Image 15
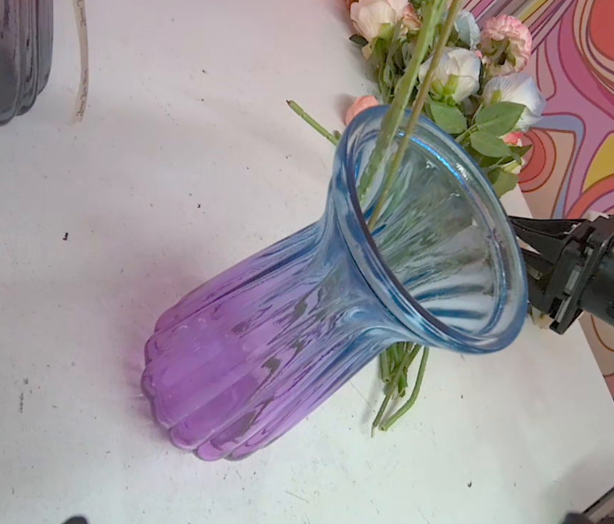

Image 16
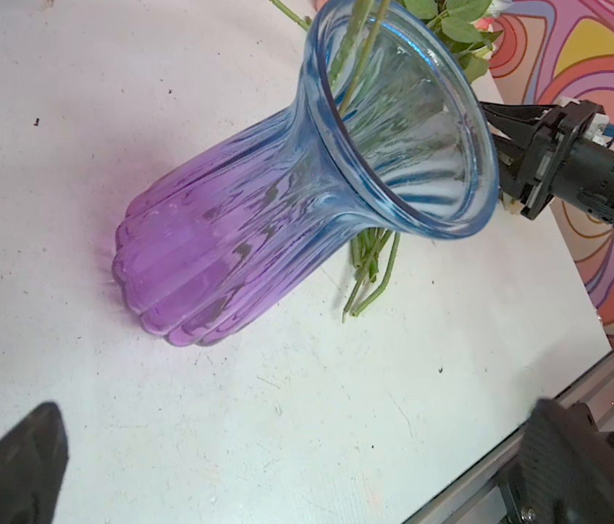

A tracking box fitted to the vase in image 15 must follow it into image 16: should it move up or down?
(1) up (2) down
1
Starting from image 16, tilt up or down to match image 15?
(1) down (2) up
2
